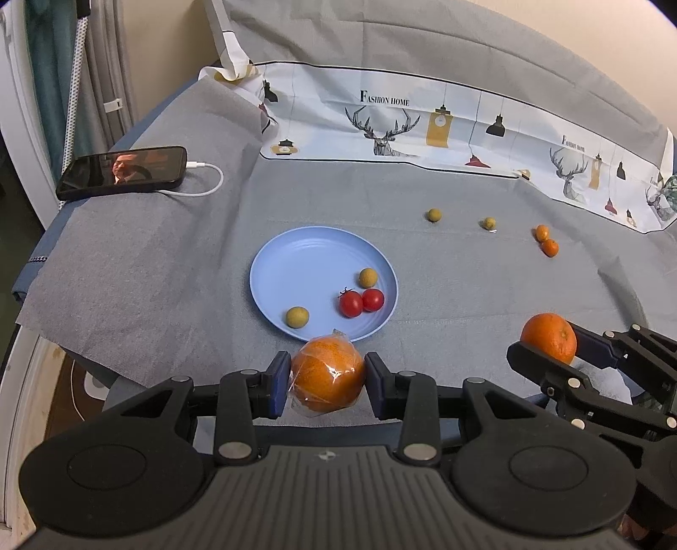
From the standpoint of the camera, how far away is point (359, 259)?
0.461 meters

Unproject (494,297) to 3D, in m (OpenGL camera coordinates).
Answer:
(0.270, -0.025, -0.464)

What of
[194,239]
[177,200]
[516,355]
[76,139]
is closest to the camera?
[516,355]

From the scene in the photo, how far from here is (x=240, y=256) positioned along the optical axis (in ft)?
1.427

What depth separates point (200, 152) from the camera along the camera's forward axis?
1.233 feet

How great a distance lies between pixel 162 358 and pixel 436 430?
0.248 metres

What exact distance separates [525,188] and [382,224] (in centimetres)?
44.0

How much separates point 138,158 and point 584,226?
38.39 inches

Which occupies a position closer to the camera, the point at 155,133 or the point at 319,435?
the point at 319,435

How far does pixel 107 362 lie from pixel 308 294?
10.55 inches

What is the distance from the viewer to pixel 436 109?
2.203ft

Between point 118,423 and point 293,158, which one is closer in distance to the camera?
point 118,423

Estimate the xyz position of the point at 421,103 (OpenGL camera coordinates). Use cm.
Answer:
(22.6, 43.9, -66.2)

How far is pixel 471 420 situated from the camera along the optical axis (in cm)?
7.6

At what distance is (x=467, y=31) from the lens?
52.3cm

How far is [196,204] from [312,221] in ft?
0.728

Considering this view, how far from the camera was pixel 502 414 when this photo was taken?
0.078m

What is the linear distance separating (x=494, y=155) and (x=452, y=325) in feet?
1.909

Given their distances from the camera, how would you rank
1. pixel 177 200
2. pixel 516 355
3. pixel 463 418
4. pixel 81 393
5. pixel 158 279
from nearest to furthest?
pixel 463 418
pixel 516 355
pixel 158 279
pixel 177 200
pixel 81 393

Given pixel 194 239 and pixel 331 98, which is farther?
pixel 331 98

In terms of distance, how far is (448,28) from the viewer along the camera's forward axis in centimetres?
52.4

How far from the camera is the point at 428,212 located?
56.6 centimetres

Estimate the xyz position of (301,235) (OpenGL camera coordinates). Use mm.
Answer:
(-41, 68, -463)
